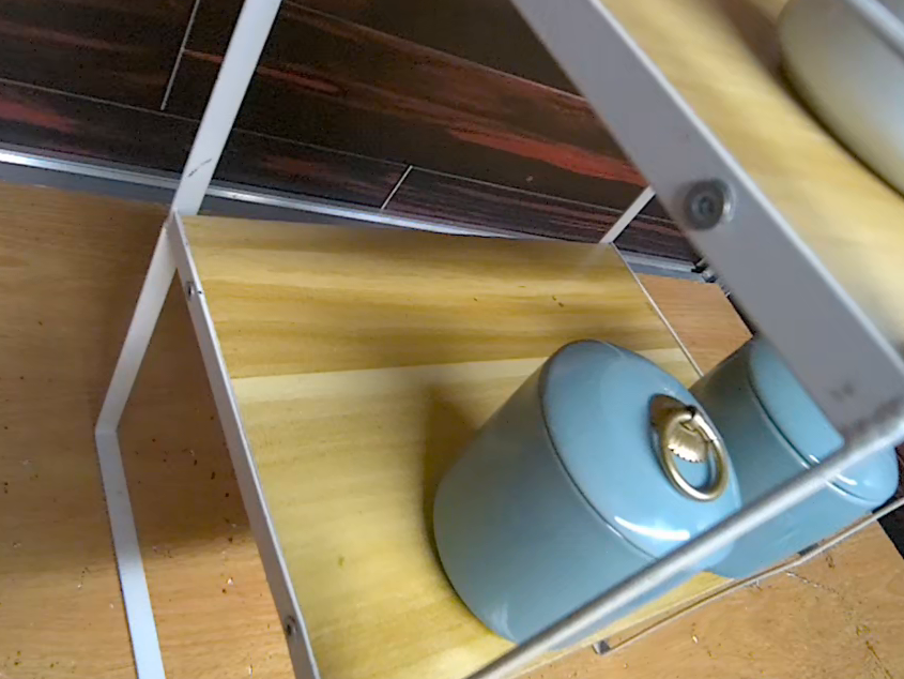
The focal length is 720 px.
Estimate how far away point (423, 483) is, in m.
0.273
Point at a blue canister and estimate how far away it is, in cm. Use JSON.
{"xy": [587, 481], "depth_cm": 20.2}
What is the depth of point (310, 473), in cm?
25.3
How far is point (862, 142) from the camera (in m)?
0.148
